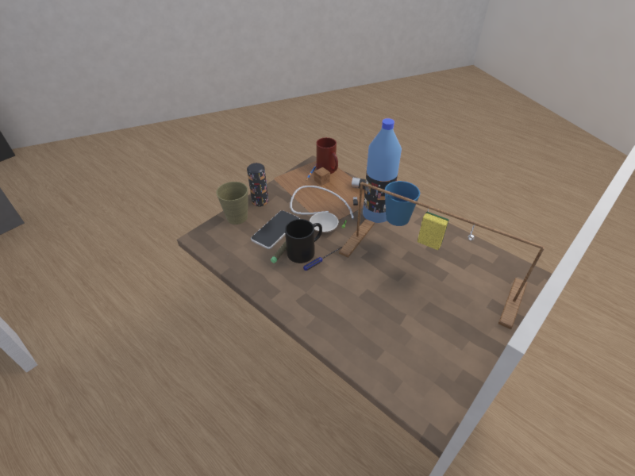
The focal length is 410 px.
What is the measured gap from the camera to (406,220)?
3.467 ft

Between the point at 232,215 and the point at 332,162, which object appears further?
the point at 332,162

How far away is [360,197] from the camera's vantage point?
1071 mm

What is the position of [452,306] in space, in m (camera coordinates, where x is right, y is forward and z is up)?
(0.333, 1.008, -0.170)

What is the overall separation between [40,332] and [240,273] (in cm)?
142.9

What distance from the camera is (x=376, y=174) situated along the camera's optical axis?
1.114m

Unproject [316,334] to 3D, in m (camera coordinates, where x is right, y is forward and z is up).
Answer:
(-0.003, 0.955, -0.226)

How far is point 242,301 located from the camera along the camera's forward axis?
2.044 meters

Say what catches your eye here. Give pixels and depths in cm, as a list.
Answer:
- cup (233, 207): 117.1 cm
- phone (273, 230): 119.8 cm
- sponge (432, 230): 97.7 cm
- bottle (381, 170): 110.0 cm

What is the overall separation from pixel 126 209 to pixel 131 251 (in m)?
0.405

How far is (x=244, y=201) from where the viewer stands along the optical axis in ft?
3.867

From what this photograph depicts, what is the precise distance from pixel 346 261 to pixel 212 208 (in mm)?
1646

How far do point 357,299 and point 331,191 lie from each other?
436mm

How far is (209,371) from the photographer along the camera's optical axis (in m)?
1.776

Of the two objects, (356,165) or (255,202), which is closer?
(255,202)

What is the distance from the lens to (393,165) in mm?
1092

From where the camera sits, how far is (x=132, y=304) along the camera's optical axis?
203.9 centimetres

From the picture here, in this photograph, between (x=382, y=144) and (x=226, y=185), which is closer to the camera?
(x=382, y=144)
